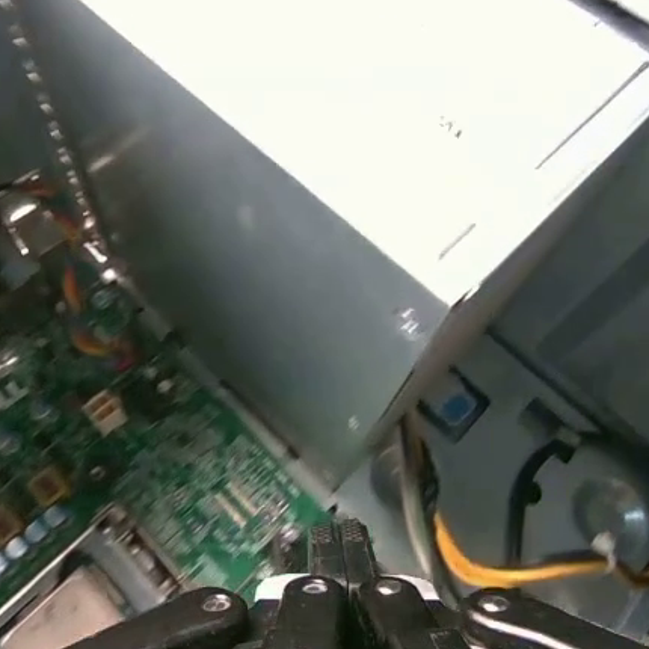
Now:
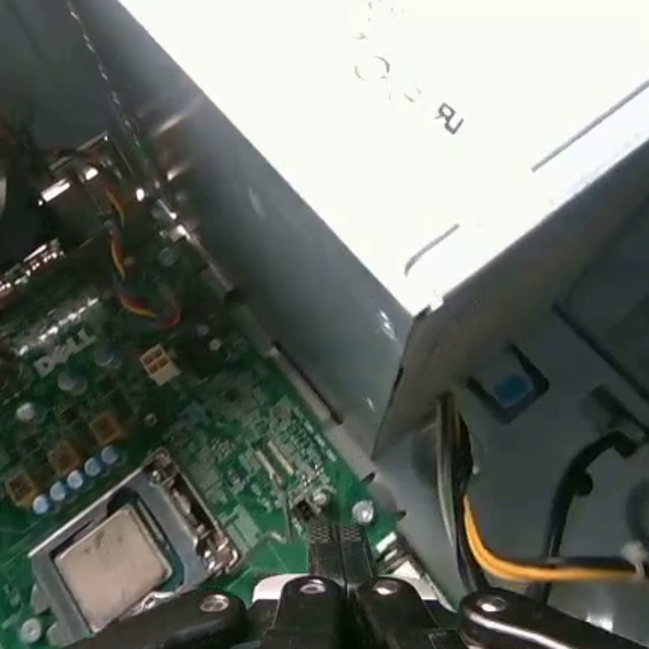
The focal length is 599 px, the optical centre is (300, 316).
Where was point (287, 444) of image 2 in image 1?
[247, 484]
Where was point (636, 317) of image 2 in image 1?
[565, 329]
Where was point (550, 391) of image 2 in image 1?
[491, 407]
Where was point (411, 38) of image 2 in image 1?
[401, 57]
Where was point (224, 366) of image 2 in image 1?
[173, 408]
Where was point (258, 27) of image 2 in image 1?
[254, 45]
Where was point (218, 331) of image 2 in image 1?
[164, 373]
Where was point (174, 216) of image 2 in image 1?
[103, 259]
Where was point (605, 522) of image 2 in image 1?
[557, 526]
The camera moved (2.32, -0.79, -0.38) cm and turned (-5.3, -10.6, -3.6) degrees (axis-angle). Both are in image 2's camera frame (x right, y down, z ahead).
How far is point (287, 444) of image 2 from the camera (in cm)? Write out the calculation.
Match in image 1: (247, 484)
Lens distortion: small
Without the rotation = (247, 484) rotated by (5.3, 10.6, 3.6) degrees = (350, 425)
Parallax in x = 350 − 287 = 63 px
Pixels from centre = 350 − 300 = 50 px
Depth = (focal length × move right − pixels from centre × move ahead) ÷ parallax = (599 × 2.32 − 50 × (-0.38)) ÷ 63 = (1389.68 − (-19)) ÷ 63 = 1408.68 ÷ 63 = 22.4 cm
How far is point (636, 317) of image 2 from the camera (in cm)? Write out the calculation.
Match in image 1: (565, 329)
Lens distortion: small
Without the rotation = (565, 329) rotated by (5.3, 10.6, 3.6) degrees = (712, 294)
Parallax in x = 712 − 636 = 76 px
Pixels from centre = 712 − 300 = 412 px
Depth = (focal length × move right − pixels from centre × move ahead) ÷ parallax = (599 × 2.32 − 412 × (-0.38)) ÷ 76 = (1389.68 − (-156.56)) ÷ 76 = 1546.24 ÷ 76 = 20.3 cm
